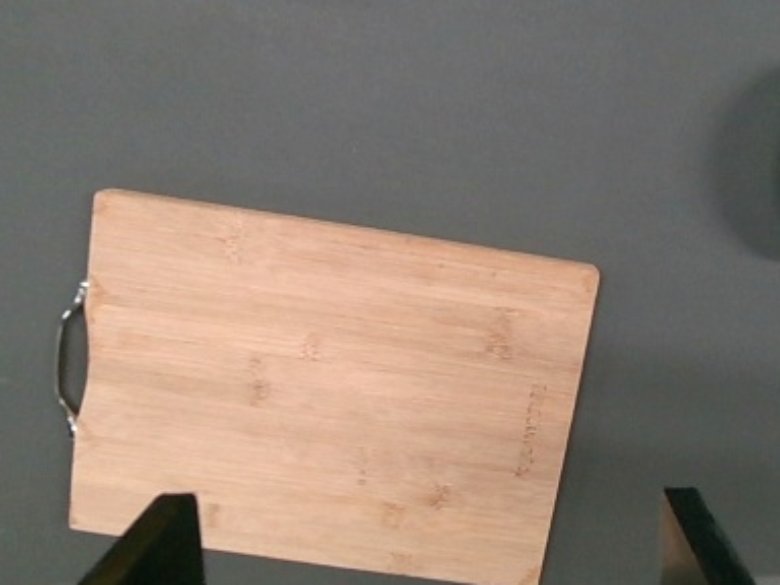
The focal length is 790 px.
Input: Along the gripper's pointing direction, would the wooden cutting board seen at 358,393 lie beyond a 20cm advance? Answer in JSON.
Output: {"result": true}
Input: Find the left/right offset of the wooden cutting board seen at 358,393 relative to the tips of the gripper. [cm] Answer in JSON. Use signs: + is right.
Output: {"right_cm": -7}
